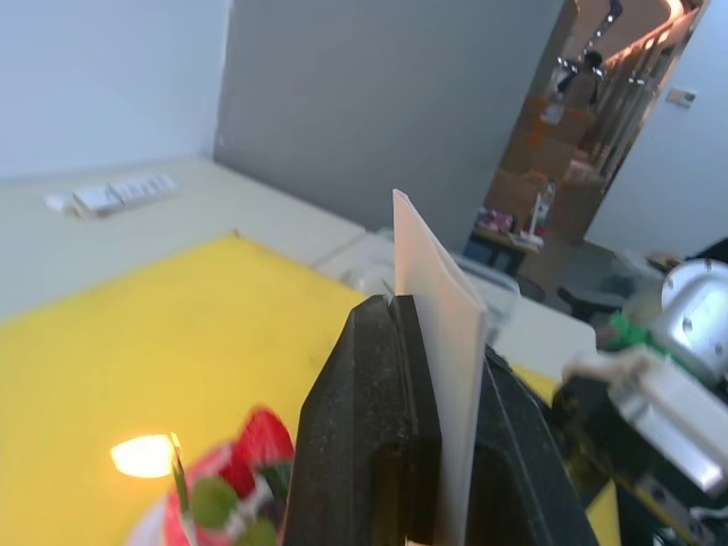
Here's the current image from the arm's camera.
Is pixel 245,159 or pixel 698,454 the nearer one? pixel 698,454
Is pixel 265,506 or pixel 693,404 the nearer one? pixel 693,404
Is pixel 199,498 or pixel 344,247 the nearer one? pixel 199,498
What's the z-distance of pixel 633,396 from the camera? Give it in inches. Roughly is fine. Leave out the unit. 7
